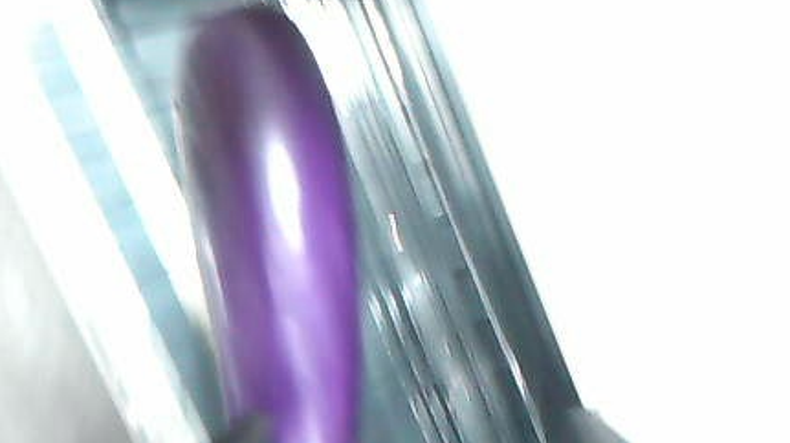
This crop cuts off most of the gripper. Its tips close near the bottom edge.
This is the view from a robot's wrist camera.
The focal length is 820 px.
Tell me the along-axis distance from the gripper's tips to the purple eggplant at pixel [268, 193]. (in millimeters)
63

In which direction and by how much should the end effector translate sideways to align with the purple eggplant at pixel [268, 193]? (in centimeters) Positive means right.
-3.3

